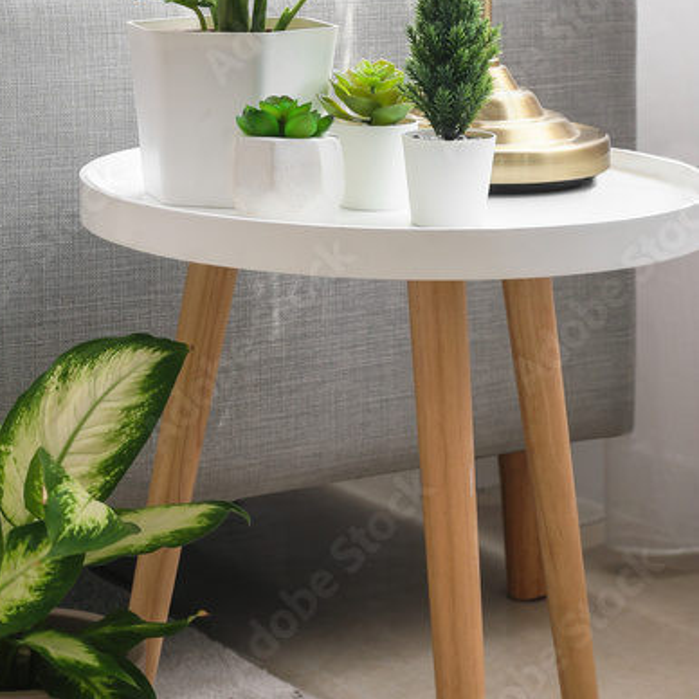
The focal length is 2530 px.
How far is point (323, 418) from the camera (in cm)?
197.5
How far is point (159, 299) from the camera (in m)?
1.925
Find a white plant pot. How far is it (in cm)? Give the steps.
Position in the image: (213, 96)
Opposite edges: (141, 159), (314, 18)
Span in pixels = √((314 - 141)² + (159 - 18)²) = 223 px
Actual span ≈ 14.5 cm
Depth = focal length · actual span / span in pixels = 2530 · 14.5 / 223 = 164.5 cm
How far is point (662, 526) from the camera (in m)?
2.211
